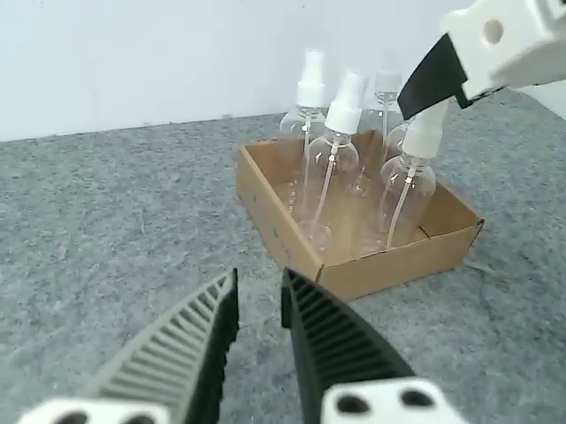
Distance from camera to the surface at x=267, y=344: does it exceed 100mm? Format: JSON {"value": true}
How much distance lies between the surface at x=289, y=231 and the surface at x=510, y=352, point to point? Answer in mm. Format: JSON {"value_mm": 181}
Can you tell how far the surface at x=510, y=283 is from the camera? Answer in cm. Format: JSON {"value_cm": 34.2}
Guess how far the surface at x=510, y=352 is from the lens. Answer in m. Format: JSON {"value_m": 0.288}
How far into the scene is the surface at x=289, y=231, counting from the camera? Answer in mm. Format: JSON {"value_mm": 290}
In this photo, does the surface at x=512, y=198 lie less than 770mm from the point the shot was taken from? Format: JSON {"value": true}
